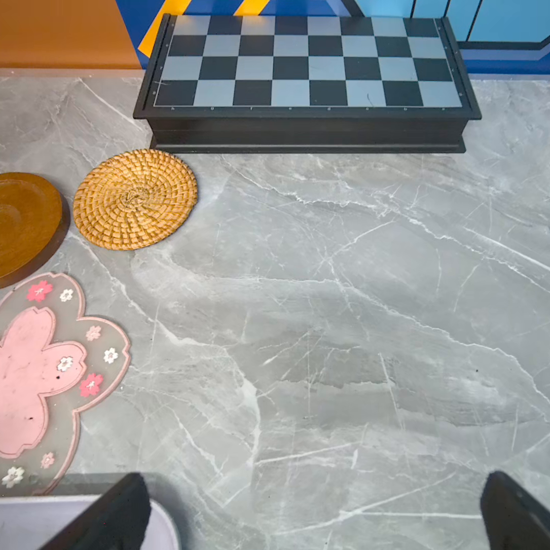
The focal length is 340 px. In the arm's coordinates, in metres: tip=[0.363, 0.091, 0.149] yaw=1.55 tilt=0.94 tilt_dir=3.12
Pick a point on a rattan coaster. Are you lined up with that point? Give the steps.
Rattan coaster: at (135, 201)
Going straight down, the gripper lands at: (311, 485)
Gap right in the image ≈ -0.156 m
Gap up in the image ≈ 0.212 m
Image right, in the arm's axes = (cos(yaw), sin(yaw)) = (cos(1.55), sin(1.55)) = (0.021, 1.000)
Image up, in the arm's axes = (-sin(yaw), cos(yaw)) = (-1.000, 0.021)
Move = gap right × image right + gap up × image up = -0.156 × (0.021, 1.000) + 0.212 × (-1.000, 0.021) = (-0.215, -0.152) m
Target = tip + move = (0.363, 0.091) + (-0.215, -0.152) = (0.148, -0.061) m
Distance to move = √((-0.215)² + (-0.152)²) = 0.263 m
Lined up (within 0.02 m)? 0.263 ≥ 0.02, so no
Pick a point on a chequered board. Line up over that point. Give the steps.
Chequered board: at (236, 62)
Going straight down, the gripper lands at: (311, 485)
Gap right in the image ≈ -0.072 m
Gap up in the image ≈ 0.352 m
Image right, in the arm's axes = (cos(yaw), sin(yaw)) = (cos(1.55), sin(1.55)) = (0.021, 1.000)
Image up, in the arm's axes = (-sin(yaw), cos(yaw)) = (-1.000, 0.021)
Move = gap right × image right + gap up × image up = -0.072 × (0.021, 1.000) + 0.352 × (-1.000, 0.021) = (-0.354, -0.065) m
Target = tip + move = (0.363, 0.091) + (-0.354, -0.065) = (0.009, 0.026) m
Distance to move = √((-0.354)² + (-0.065)²) = 0.360 m
Already lined up (within 0.02 m)? 0.360 ≥ 0.02, so no
